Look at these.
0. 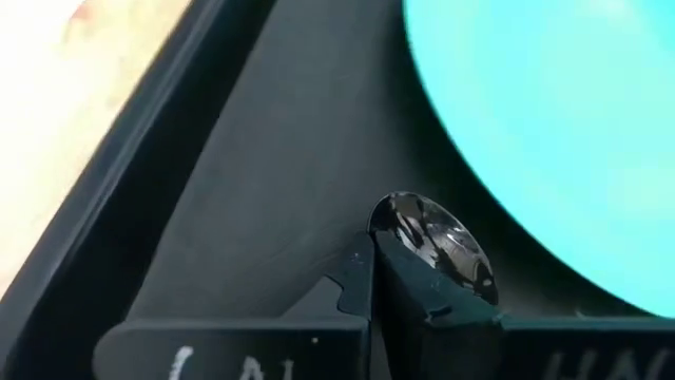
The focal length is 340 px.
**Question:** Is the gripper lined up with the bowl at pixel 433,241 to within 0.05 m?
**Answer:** Yes.

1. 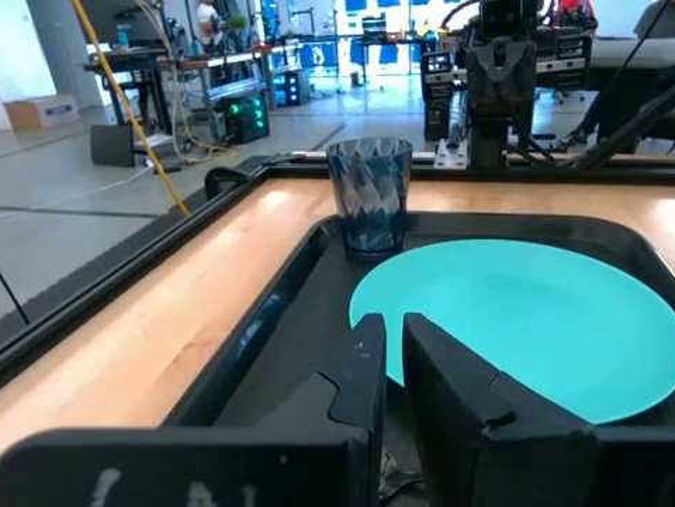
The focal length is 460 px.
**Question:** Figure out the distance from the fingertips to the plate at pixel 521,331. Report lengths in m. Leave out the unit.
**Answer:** 0.289

